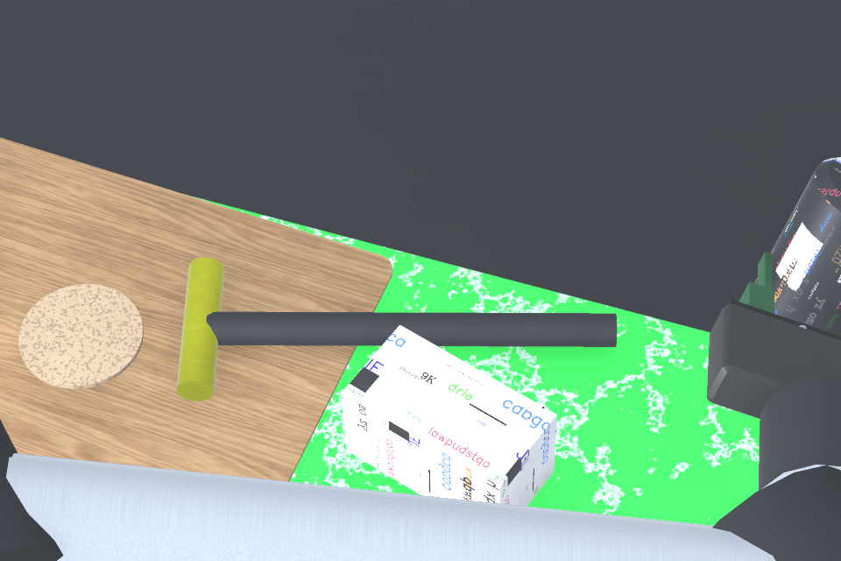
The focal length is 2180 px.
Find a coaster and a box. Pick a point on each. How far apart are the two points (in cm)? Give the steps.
Coaster: pixel (81, 336), depth ≈ 160.7 cm
Box: pixel (447, 425), depth ≈ 147.4 cm
Difference across the image ≈ 27.4 cm
Depth difference = 160.7 - 147.4 = 13.3 cm
Total distance = sqrt(difference across the image^2 + depth difference^2) = sqrt(27.4^2 + 13.3^2) = 30.5 cm
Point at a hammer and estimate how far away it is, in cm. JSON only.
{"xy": [356, 329], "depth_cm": 158.3}
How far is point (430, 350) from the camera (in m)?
1.510
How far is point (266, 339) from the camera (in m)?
1.588
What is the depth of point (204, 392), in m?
1.567
